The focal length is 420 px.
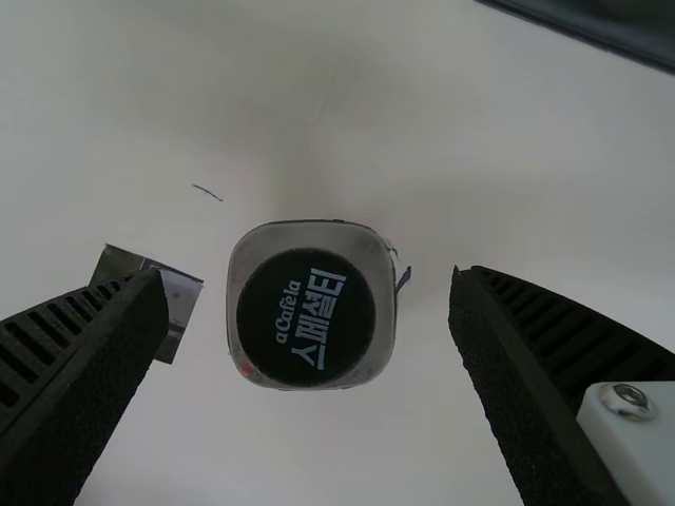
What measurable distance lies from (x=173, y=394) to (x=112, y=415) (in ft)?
0.670

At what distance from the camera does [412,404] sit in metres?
0.276

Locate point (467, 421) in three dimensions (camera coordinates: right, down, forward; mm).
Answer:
(87, 113, 277)

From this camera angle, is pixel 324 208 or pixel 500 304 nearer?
pixel 500 304

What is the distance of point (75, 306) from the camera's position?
0.301 ft

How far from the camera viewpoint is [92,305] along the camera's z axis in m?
0.093

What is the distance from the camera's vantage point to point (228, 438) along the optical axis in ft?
0.884

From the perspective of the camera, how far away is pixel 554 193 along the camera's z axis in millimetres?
288

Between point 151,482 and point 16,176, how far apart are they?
8.70 inches

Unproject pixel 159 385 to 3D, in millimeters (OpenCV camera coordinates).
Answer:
(-117, 87, 270)

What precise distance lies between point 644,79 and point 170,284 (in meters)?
0.363

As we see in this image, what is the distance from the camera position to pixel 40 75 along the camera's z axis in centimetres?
27.8

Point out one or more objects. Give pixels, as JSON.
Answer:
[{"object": "coffee bottle", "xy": [311, 317]}]

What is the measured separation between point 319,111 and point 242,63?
0.063 m

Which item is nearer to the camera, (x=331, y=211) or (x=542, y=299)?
(x=542, y=299)

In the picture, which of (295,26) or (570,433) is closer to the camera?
(570,433)

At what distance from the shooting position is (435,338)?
0.915 ft

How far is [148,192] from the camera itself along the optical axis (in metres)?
0.277
